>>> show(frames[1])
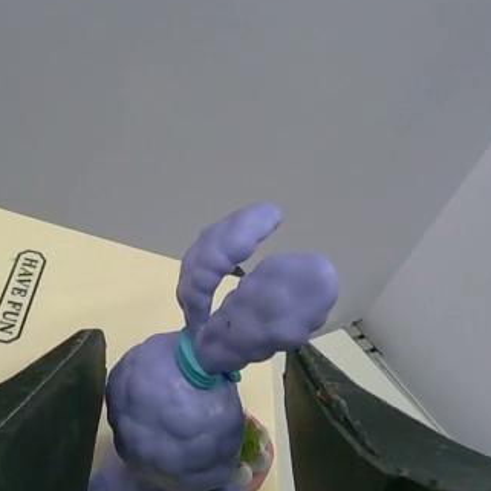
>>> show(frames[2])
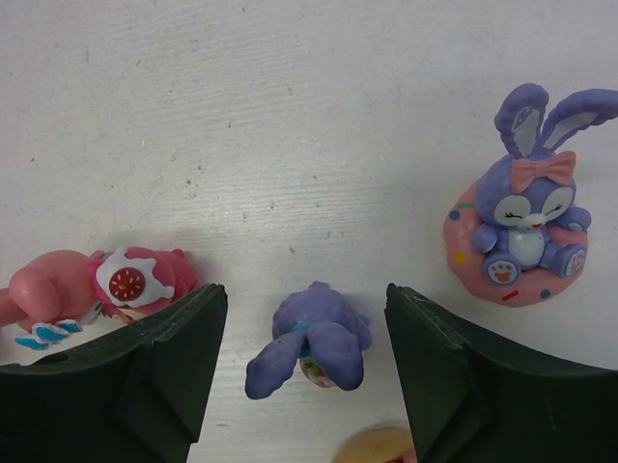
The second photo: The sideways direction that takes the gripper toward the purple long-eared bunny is right.
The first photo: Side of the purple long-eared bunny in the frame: left.
